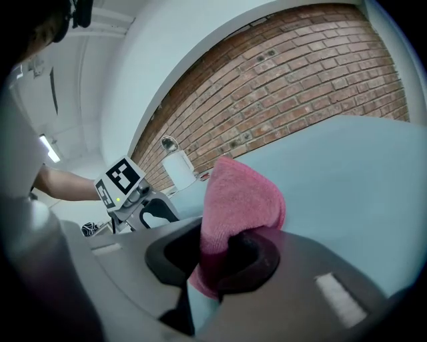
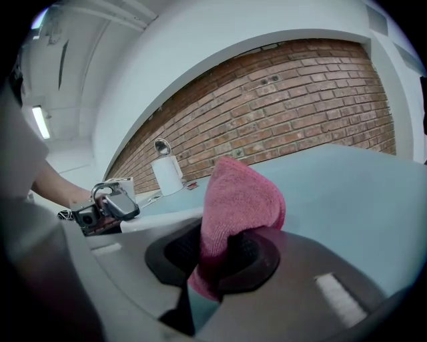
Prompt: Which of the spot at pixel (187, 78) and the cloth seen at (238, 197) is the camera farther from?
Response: the spot at pixel (187, 78)

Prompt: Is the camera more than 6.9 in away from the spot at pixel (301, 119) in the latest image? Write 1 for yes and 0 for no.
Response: 1

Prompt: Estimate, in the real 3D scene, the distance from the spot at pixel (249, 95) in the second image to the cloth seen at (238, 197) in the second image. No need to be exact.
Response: 24 in

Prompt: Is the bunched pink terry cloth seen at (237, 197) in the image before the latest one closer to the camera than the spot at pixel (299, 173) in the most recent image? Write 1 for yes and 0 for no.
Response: 1

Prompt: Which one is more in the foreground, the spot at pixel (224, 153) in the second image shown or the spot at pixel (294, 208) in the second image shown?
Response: the spot at pixel (294, 208) in the second image shown

